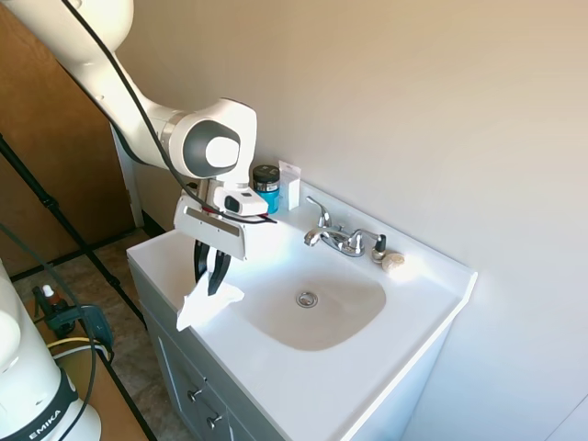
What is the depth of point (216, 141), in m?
0.527
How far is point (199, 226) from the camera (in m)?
0.668
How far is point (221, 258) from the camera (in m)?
0.650
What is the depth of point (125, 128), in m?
0.544
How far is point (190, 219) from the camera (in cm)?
68.2
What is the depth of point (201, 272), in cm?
69.8
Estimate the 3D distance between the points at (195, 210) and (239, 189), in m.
0.111
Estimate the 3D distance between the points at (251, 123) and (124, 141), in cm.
19.9
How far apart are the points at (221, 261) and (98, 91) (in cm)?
32.4
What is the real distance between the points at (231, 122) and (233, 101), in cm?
3.8
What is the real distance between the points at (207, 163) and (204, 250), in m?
0.219
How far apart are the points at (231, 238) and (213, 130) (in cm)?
18.9
